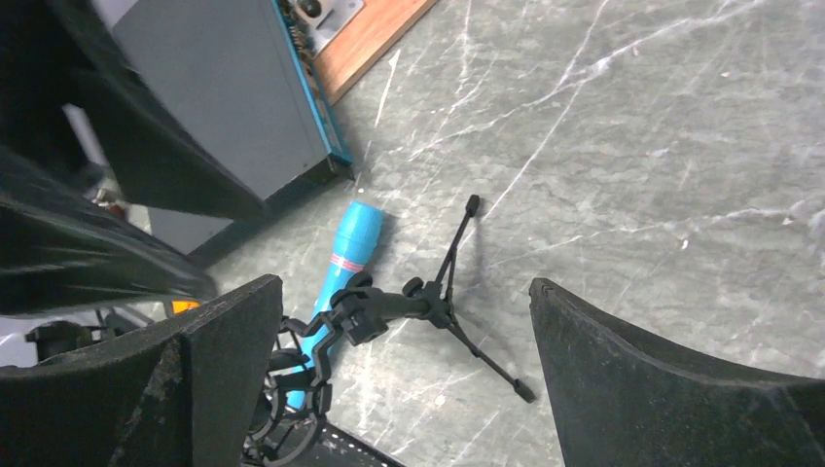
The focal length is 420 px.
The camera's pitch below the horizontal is 64 deg.
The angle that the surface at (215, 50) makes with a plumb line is 88 deg.
